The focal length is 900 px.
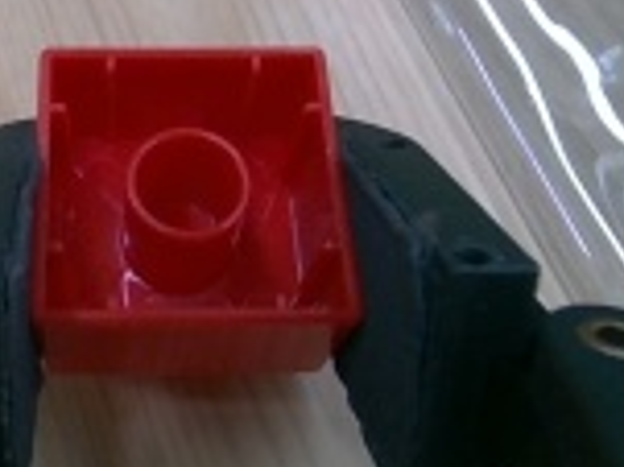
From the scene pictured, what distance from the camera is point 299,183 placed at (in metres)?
0.099

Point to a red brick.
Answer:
(192,212)

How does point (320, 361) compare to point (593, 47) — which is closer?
point (320, 361)

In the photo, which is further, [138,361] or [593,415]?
[138,361]

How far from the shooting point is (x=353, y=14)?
0.482 ft

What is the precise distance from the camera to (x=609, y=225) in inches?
5.54

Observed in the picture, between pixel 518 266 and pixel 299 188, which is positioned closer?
pixel 518 266

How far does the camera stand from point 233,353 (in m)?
0.087

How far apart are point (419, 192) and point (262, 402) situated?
4.3 cm

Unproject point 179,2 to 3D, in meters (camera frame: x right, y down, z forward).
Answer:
(-0.021, -0.037, 0.140)

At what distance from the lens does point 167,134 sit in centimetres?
9.3

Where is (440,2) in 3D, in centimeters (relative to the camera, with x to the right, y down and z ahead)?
(2.0, -3.8, 15.2)

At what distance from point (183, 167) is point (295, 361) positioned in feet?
0.076

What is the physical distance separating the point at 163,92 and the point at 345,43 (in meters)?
0.053

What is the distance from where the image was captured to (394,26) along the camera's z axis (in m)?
0.148

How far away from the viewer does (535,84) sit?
14.9cm

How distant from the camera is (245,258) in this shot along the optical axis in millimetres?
99
